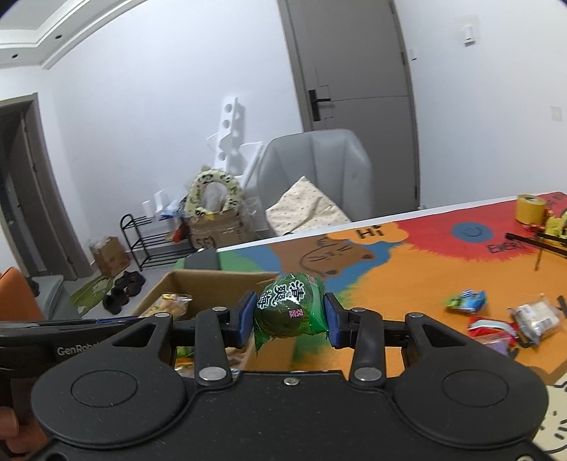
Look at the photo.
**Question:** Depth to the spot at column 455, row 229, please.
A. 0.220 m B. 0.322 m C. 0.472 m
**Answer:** C

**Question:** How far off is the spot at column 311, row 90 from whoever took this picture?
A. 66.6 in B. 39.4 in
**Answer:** A

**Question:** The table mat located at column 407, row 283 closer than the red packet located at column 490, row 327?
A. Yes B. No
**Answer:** B

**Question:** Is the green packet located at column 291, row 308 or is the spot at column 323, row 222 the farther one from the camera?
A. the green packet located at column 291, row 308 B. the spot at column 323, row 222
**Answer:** B

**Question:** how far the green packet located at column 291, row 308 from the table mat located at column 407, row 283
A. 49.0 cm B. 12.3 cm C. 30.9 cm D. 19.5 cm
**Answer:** C

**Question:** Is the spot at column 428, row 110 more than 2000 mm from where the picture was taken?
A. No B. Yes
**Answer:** A

